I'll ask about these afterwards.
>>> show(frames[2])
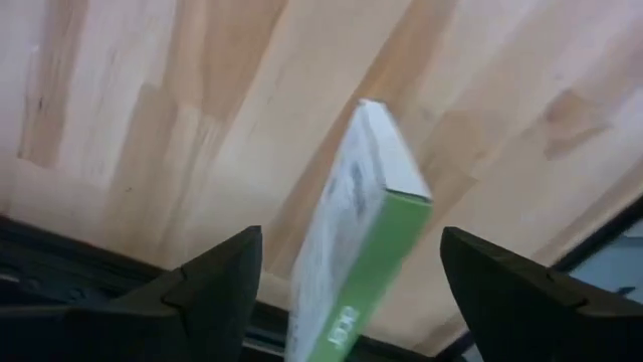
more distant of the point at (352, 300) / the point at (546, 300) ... the point at (352, 300)
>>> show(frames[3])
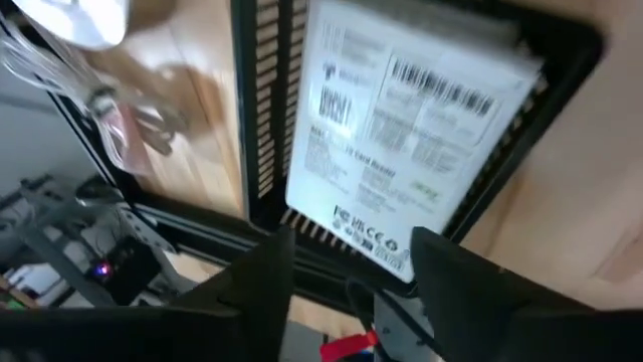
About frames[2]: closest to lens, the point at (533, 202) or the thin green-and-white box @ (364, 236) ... the thin green-and-white box @ (364, 236)
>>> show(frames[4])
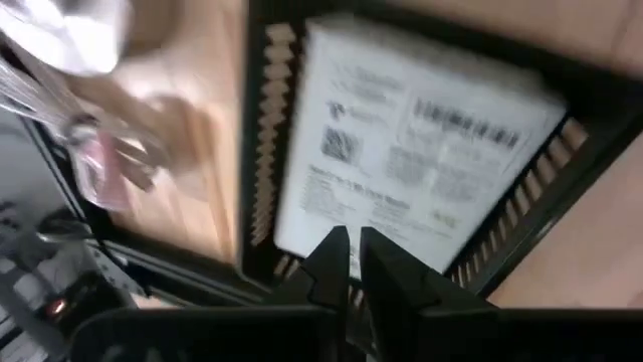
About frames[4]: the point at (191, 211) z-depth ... 268 millimetres
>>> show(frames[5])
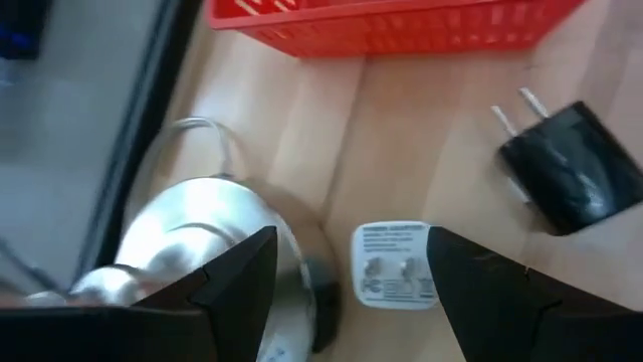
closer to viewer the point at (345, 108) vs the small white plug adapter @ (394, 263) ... the small white plug adapter @ (394, 263)
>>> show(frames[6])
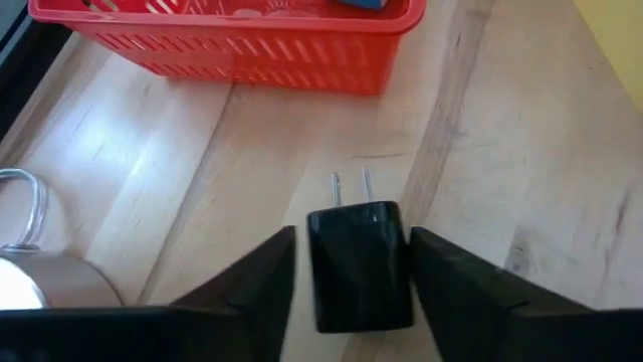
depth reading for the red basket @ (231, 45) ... 128 millimetres
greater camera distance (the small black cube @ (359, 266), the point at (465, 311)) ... the small black cube @ (359, 266)
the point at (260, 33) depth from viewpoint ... 116 millimetres
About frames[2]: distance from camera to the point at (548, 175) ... 195 millimetres
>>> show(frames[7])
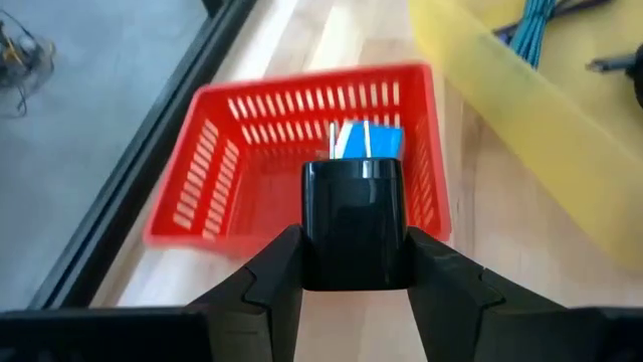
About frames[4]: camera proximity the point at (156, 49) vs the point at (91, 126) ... the point at (156, 49)
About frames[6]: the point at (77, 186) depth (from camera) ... 174 millimetres
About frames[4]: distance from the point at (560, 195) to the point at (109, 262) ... 395 millimetres
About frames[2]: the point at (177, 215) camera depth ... 186 millimetres
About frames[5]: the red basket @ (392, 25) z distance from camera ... 135 millimetres
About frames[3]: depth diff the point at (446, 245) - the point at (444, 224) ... -67 millimetres
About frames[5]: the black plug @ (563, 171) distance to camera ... 113 millimetres
